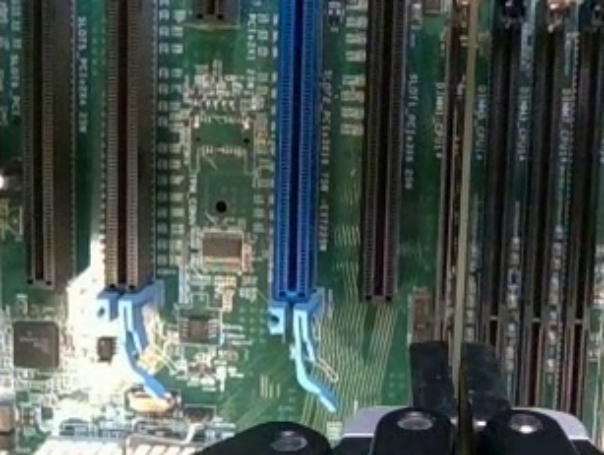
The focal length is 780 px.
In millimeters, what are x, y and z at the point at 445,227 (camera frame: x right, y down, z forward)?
(35, 0, 186)

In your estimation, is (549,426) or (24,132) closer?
(549,426)

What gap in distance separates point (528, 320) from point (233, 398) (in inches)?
3.00

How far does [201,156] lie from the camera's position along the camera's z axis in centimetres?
19.2

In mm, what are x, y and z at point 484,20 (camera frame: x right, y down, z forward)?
(43, -48, 175)

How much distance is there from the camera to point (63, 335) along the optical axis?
0.675 feet

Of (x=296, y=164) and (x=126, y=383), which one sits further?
(x=126, y=383)

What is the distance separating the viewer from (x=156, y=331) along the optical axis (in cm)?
20.2

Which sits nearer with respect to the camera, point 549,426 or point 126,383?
point 549,426

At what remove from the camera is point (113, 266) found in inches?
7.48

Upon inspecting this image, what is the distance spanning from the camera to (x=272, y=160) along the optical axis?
7.48 inches

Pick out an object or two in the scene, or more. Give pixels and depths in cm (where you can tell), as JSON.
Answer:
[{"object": "long black expansion connector", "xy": [382, 109], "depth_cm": 17.7}, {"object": "ram", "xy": [465, 160]}]

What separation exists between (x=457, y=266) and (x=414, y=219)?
16mm

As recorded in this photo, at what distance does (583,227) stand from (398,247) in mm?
45

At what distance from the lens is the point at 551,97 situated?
0.573 ft

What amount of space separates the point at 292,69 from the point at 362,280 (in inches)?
2.04

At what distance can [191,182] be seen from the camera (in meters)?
0.194

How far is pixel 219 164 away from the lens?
19.2 cm
